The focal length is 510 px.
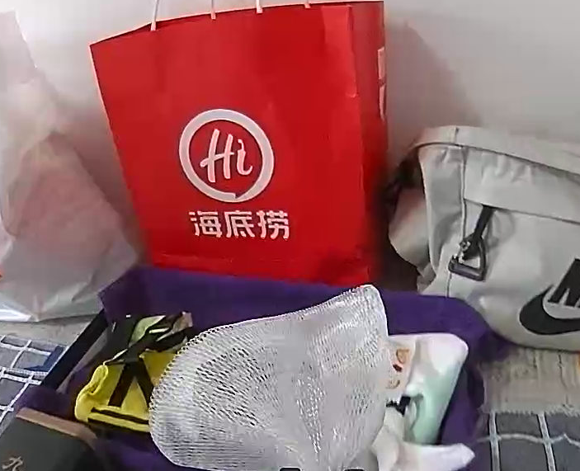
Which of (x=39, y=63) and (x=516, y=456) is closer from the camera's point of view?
(x=516, y=456)

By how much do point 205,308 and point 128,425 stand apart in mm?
163

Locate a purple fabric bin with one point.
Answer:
[427, 322]

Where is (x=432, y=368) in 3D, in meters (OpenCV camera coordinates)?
(0.096, 0.087, 0.323)

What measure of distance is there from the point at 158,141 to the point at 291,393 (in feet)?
1.154

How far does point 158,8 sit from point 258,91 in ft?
0.661

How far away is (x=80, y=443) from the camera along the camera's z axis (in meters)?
0.292

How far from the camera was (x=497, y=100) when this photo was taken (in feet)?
1.495

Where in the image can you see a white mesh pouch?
[279,388]

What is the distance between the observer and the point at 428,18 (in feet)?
1.442

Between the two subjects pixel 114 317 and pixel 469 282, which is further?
pixel 114 317

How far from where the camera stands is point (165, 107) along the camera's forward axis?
41.6cm

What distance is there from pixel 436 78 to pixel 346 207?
0.166 meters

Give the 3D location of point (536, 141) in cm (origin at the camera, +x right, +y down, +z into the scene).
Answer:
(19.1, -8.3, 36.8)

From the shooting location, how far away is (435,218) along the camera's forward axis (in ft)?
1.362

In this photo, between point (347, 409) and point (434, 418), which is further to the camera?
point (434, 418)

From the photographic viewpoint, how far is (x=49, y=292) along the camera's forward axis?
1.571 ft

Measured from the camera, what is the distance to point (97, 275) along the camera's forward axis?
498 millimetres

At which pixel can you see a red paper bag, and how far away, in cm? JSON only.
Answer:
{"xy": [254, 148], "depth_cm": 41.3}

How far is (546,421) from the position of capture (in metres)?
0.328
